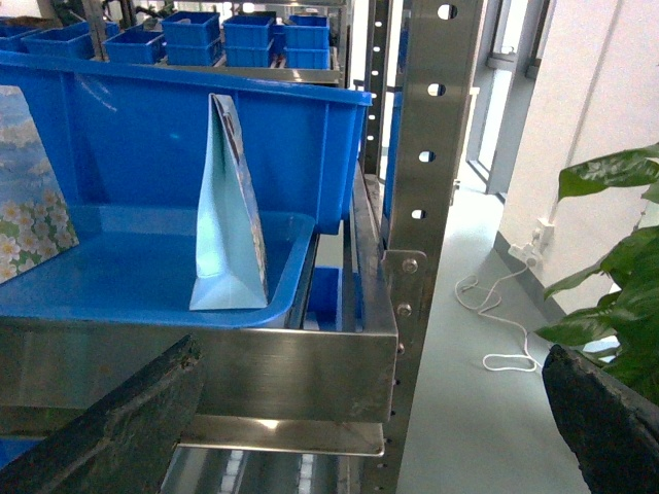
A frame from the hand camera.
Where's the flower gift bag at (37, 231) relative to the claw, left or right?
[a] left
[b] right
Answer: [a] left
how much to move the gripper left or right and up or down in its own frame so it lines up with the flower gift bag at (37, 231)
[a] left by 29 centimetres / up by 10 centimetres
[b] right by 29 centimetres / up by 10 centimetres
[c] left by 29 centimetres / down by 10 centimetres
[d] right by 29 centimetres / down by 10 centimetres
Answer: [c] left by 29 centimetres / down by 10 centimetres
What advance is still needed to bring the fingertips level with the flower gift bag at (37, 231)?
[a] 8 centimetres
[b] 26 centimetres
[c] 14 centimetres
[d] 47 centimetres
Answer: [b] 26 centimetres
